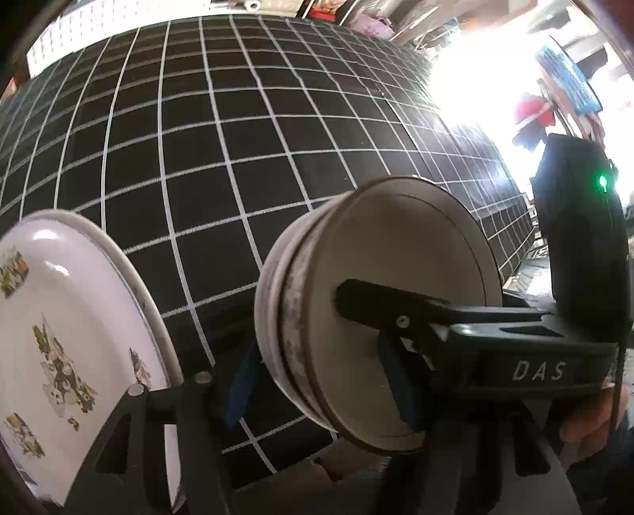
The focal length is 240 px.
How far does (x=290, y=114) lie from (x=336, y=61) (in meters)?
0.169

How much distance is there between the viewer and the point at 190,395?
6.6 centimetres

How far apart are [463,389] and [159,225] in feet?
0.571

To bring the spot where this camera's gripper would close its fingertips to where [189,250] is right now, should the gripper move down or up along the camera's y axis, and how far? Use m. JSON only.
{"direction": "up", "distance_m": 0.044}

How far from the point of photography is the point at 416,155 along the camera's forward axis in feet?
0.811

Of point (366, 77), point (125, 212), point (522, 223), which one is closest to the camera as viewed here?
point (125, 212)

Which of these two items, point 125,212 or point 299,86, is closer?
point 125,212

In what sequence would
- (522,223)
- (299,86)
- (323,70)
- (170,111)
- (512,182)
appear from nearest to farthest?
(170,111) < (299,86) < (323,70) < (522,223) < (512,182)

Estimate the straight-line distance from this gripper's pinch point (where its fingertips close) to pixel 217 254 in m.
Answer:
0.074

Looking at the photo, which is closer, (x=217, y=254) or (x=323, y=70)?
(x=217, y=254)

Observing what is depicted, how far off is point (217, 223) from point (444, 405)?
151 mm

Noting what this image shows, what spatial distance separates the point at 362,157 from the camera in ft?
0.679

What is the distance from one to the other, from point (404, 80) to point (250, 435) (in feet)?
1.669

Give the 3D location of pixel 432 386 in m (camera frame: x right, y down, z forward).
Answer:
(0.040, 0.044, 0.073)

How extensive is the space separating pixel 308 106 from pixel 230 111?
3.03 inches

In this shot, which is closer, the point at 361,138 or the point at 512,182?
the point at 361,138

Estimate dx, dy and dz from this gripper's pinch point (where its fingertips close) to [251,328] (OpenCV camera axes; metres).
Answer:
(-0.040, 0.002, 0.003)

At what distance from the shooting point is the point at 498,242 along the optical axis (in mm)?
288

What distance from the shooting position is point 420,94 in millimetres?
322

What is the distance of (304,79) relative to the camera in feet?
0.686

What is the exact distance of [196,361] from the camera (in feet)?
0.379

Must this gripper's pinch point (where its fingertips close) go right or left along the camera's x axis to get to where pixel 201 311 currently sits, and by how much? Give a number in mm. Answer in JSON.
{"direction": "left", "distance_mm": 68}

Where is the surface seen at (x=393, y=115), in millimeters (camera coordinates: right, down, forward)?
(92, -191, 255)

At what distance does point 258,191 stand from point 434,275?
0.416 ft

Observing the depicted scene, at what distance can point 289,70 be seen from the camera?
205 millimetres

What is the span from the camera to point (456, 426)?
0.177 feet

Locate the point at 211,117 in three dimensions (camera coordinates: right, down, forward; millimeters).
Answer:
(-89, -120, 155)
